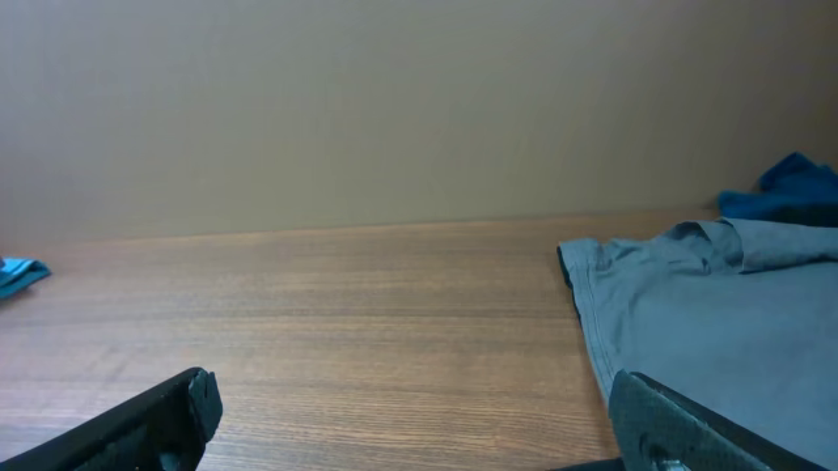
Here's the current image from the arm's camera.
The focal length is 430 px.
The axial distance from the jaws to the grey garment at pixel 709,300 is 25 centimetres.
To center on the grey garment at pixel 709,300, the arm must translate right.
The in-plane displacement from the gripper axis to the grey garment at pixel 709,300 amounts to 26 centimetres to the right and 14 centimetres down.
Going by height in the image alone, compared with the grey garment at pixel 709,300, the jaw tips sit lower.
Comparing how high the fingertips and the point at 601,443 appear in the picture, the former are higher.
